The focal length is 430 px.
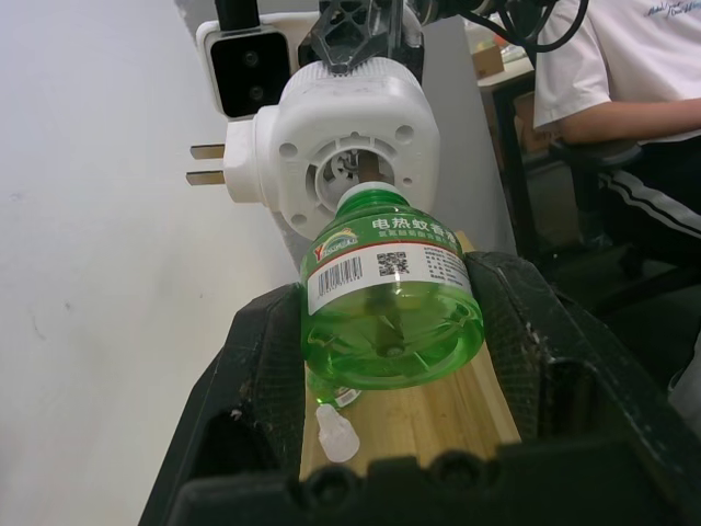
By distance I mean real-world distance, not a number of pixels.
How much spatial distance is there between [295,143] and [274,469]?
88 millimetres

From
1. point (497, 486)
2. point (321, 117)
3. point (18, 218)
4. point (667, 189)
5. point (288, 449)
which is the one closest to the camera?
point (497, 486)

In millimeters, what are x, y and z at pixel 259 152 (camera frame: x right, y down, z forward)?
(-28, -33, 132)

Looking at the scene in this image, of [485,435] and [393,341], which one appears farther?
[485,435]

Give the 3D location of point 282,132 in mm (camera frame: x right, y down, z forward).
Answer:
(-20, -38, 125)

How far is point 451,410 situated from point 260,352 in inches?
11.89

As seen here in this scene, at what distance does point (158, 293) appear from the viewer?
40.9 cm

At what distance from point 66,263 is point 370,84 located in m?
0.288

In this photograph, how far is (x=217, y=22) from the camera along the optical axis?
0.679 feet

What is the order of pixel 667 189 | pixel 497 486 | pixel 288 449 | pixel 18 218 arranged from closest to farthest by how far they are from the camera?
pixel 497 486 → pixel 288 449 → pixel 18 218 → pixel 667 189

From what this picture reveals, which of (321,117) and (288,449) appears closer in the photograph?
(288,449)

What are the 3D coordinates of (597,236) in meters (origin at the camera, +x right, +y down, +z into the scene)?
(0.554, -0.059, 0.969)

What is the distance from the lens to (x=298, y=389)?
0.301 feet

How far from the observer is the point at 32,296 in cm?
27.9

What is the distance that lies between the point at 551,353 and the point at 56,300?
0.330 meters

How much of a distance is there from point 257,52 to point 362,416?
28.6 centimetres

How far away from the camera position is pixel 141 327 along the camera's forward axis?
374 millimetres

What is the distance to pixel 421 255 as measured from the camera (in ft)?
0.305

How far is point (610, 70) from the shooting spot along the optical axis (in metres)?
0.833

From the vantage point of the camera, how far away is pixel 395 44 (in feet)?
0.545

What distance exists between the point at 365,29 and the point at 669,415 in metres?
0.138

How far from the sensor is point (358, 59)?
0.138 m

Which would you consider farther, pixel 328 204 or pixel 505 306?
pixel 328 204
